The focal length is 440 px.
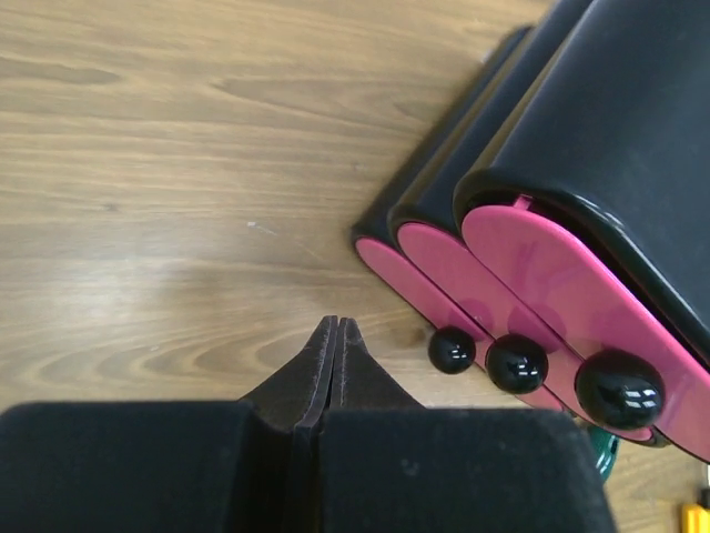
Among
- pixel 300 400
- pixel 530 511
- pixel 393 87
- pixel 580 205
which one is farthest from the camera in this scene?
pixel 393 87

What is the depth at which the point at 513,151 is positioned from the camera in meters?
0.14

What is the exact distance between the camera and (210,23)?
266mm

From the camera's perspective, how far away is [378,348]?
0.966 ft

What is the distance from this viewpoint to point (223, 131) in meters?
0.27

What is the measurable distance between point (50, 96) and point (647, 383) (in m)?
0.32

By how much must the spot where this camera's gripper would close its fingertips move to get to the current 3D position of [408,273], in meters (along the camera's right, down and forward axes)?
(0.035, -0.018, 0.097)

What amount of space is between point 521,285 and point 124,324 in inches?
8.23

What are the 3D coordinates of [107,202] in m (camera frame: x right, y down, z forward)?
(-0.141, -0.039, 0.241)

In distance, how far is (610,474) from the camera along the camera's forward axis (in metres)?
0.36

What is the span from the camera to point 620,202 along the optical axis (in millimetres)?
127

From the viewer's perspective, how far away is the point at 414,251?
0.22 m

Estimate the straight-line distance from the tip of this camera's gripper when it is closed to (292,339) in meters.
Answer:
0.13

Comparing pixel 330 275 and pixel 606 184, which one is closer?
pixel 606 184

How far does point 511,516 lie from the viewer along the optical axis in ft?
0.09

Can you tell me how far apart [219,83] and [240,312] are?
0.14 meters

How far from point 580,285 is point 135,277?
224 millimetres

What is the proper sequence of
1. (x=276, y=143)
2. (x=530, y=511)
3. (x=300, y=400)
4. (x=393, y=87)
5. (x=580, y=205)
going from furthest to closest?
(x=393, y=87)
(x=276, y=143)
(x=580, y=205)
(x=300, y=400)
(x=530, y=511)

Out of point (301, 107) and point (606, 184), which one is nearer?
point (606, 184)

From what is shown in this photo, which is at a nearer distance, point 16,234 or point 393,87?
point 16,234

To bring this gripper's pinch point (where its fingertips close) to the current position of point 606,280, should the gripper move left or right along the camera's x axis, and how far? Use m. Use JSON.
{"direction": "right", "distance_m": 0.084}

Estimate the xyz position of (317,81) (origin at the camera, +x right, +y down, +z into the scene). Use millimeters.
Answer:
(-27, -127, 288)

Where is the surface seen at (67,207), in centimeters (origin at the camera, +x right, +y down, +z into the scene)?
(-15.9, -3.5, 23.4)

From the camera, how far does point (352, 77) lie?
29.8cm

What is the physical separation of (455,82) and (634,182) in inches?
9.00

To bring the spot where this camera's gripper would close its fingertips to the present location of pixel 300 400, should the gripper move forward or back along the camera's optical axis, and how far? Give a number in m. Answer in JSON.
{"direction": "back", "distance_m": 0.070}

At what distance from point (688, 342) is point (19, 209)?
0.30 m
